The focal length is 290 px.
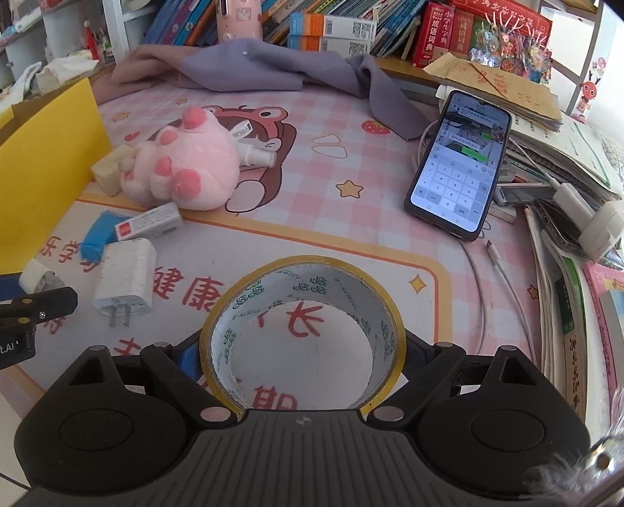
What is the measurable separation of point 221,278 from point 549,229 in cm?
30.4

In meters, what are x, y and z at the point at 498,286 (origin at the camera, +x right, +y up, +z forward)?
(0.158, -0.027, 0.212)

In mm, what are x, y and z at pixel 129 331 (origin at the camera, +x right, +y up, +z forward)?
(-129, -55, 174)

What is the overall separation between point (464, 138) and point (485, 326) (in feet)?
0.580

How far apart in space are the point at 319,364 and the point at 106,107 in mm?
574

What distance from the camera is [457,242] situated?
239 mm

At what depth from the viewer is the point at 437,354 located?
92 millimetres

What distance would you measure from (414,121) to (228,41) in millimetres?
313

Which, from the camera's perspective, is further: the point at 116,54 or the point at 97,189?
the point at 116,54

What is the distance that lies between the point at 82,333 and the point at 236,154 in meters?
0.190

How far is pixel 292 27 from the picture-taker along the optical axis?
38.6 centimetres

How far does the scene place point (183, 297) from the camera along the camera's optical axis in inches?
7.66

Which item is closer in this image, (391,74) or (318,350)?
(318,350)

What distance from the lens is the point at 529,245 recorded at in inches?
9.40

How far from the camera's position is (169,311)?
0.613 ft

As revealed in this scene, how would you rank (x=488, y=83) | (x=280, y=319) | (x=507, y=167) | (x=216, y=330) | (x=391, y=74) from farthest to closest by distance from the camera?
1. (x=391, y=74)
2. (x=488, y=83)
3. (x=507, y=167)
4. (x=280, y=319)
5. (x=216, y=330)

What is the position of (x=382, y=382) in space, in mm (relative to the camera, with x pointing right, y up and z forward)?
(27, -49, 102)

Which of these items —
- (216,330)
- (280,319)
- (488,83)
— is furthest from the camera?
(488,83)

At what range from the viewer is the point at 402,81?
0.412 m

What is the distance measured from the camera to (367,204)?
25.9 centimetres

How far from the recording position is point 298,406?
15.7cm

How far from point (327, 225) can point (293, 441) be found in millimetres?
204

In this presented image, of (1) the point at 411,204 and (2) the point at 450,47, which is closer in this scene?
(1) the point at 411,204
